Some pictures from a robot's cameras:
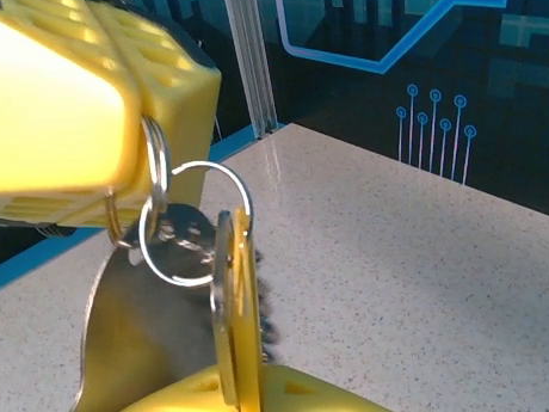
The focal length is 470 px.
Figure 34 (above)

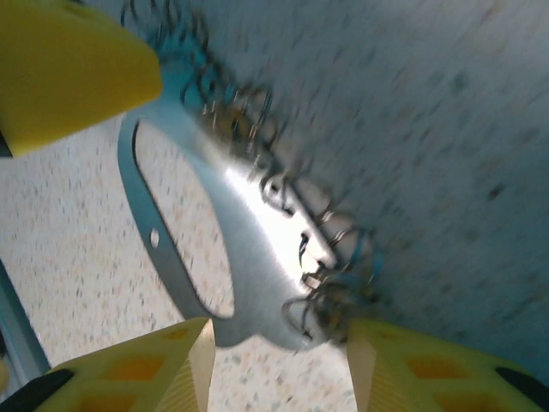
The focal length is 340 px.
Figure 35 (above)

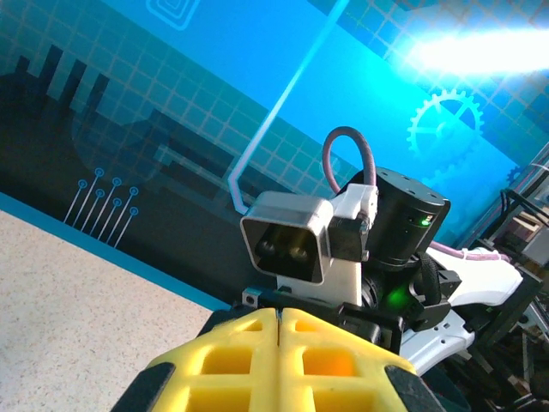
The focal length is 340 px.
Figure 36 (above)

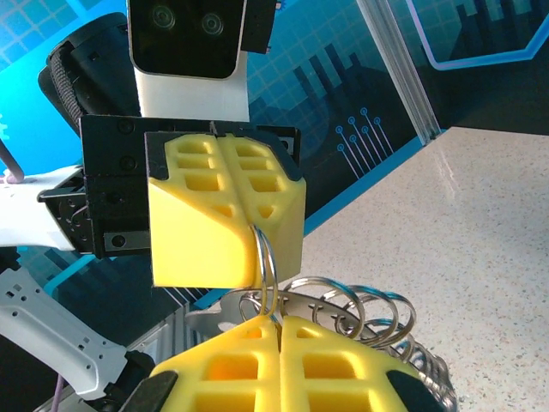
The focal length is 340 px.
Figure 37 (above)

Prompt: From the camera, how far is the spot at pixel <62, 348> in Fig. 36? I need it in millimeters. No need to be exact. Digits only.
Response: 450

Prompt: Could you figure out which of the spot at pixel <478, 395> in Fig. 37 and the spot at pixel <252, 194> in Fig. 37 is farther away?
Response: spot at pixel <478, 395> in Fig. 37

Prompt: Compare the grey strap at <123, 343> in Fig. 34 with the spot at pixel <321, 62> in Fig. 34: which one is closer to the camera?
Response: grey strap at <123, 343> in Fig. 34

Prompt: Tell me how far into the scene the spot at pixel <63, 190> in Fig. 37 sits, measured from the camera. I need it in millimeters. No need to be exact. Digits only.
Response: 268

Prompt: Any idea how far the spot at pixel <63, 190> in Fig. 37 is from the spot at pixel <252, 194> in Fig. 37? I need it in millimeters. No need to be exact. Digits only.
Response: 233

